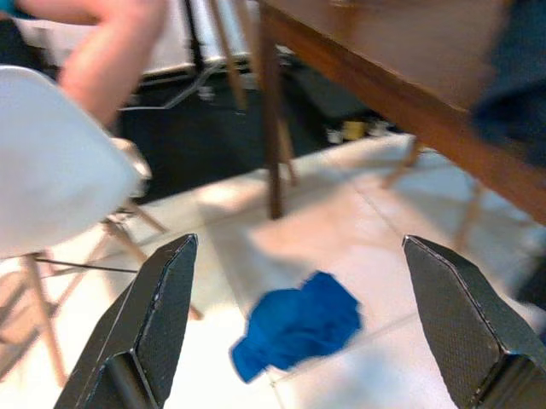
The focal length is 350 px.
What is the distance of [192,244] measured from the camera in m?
0.129

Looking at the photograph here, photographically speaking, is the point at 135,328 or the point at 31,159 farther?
the point at 31,159

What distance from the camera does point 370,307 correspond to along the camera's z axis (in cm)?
94.5

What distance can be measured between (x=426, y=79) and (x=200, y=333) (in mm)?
807

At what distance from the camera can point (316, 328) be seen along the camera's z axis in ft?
2.888

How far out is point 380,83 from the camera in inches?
18.07

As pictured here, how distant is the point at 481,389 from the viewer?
0.073 m

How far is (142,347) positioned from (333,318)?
2.938 ft

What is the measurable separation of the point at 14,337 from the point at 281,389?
70.0 cm

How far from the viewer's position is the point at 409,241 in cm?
11.9

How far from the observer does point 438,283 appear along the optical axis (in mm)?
89

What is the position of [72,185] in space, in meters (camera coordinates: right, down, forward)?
(-0.342, -0.026, 0.580)

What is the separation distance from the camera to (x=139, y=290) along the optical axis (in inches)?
3.12

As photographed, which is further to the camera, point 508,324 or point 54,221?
point 54,221

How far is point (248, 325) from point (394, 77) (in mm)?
718

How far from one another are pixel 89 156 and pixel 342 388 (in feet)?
2.418

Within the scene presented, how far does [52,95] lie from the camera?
0.467 m

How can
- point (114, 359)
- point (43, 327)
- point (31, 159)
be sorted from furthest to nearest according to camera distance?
point (43, 327), point (31, 159), point (114, 359)

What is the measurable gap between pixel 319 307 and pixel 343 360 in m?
0.141

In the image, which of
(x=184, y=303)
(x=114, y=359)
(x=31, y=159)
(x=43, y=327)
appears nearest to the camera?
(x=114, y=359)

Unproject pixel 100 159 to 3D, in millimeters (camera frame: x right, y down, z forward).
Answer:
(-297, -70, 583)

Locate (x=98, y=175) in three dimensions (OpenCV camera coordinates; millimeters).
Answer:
(-310, -43, 603)

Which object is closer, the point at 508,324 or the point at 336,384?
the point at 508,324
